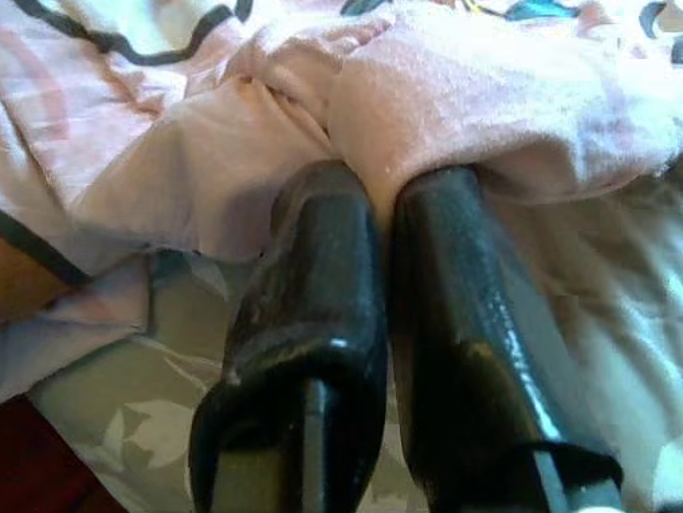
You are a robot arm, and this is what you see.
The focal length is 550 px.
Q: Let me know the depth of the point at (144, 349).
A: 260mm
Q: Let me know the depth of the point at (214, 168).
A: 109mm
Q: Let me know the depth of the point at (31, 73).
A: 251mm
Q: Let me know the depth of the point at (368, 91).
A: 89mm
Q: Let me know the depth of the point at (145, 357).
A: 259mm
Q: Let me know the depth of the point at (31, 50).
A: 254mm
